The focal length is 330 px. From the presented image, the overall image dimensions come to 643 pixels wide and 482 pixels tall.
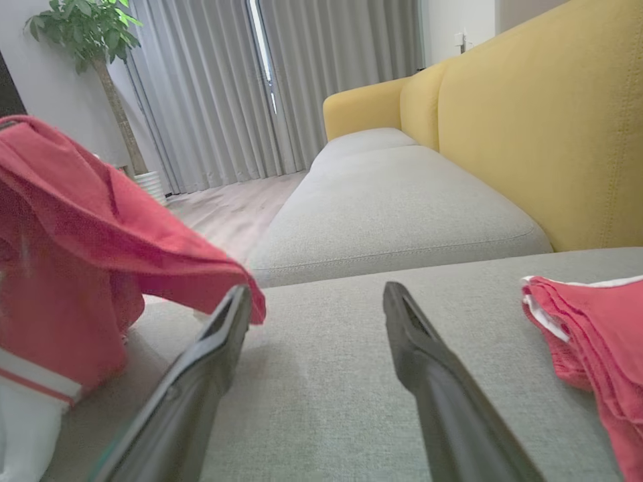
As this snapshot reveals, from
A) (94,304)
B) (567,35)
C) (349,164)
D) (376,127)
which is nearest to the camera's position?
(94,304)

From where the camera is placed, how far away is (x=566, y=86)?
518 mm

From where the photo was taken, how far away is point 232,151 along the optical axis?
3.694 meters

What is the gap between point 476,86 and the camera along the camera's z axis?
0.944 meters

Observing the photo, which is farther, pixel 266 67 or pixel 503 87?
pixel 266 67

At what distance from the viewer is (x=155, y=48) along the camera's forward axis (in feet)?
11.149

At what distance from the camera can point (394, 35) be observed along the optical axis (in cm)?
317.5

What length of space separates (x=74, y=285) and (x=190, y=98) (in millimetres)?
3851

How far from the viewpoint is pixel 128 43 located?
2.783 meters

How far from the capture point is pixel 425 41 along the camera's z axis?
9.664 ft

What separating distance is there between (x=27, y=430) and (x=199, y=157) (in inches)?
152.90

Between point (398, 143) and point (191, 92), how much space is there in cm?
274.1

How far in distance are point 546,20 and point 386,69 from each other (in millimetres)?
2911

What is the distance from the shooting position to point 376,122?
2.616m

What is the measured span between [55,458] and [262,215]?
6.831ft

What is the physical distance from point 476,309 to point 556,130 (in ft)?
1.379

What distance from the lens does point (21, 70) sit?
2.304m

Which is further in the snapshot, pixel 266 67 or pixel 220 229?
pixel 266 67

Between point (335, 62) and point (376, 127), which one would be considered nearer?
point (376, 127)

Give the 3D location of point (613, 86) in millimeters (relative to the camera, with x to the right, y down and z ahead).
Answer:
(378, -200, 436)

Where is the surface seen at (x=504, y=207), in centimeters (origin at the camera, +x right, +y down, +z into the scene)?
(33.9, -6.1, 62.4)

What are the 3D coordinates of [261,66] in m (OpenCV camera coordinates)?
(-0.597, -1.728, 3.391)

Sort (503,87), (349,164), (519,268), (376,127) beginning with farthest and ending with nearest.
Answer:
(376,127) → (349,164) → (503,87) → (519,268)
